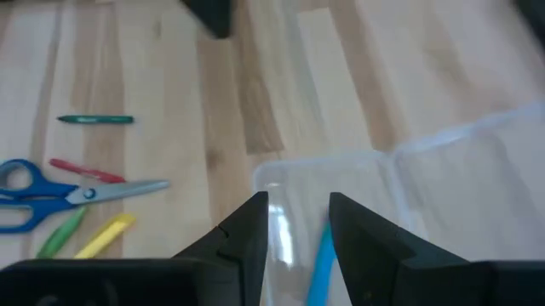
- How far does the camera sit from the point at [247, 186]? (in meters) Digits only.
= 0.278
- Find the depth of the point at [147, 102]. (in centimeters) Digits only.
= 31.7
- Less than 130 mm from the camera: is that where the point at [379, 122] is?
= no
